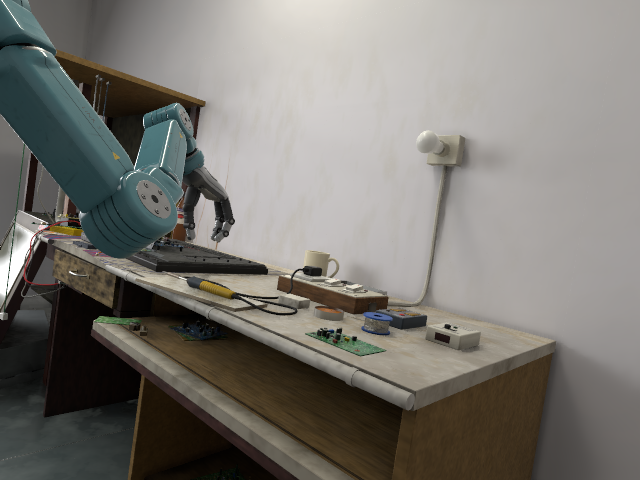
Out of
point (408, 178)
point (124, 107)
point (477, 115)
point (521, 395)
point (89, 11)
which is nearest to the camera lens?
point (521, 395)

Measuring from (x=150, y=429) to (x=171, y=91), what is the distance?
4.674 ft

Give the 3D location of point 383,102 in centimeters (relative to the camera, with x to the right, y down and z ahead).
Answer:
(20.3, -44.0, 140.3)

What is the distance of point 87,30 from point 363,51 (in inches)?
109.49

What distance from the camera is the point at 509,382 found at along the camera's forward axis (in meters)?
0.82

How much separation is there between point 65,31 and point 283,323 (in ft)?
11.21

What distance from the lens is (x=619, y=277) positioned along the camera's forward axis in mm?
948

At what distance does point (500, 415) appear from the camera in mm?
809

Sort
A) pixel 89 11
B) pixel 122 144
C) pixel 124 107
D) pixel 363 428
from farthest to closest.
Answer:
pixel 89 11 > pixel 122 144 > pixel 124 107 > pixel 363 428

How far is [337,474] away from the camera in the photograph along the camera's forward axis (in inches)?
23.11

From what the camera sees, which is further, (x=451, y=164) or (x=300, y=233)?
(x=300, y=233)

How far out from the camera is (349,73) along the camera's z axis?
1.51 m

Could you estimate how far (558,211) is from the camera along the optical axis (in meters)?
1.04

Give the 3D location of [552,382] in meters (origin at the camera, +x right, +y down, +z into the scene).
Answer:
(0.542, 0.332, 1.021)

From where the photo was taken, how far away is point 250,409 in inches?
29.26

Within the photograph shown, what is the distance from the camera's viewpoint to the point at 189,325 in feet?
3.83

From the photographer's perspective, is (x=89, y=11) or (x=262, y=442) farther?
(x=89, y=11)

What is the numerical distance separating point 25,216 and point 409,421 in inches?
94.08

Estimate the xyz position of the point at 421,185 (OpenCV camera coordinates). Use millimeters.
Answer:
(299, -160, 1289)

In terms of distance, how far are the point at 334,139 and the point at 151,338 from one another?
89.0cm

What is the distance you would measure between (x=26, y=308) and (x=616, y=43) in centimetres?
373.7

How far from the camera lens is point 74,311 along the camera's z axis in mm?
1808

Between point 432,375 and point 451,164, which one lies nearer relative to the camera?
point 432,375
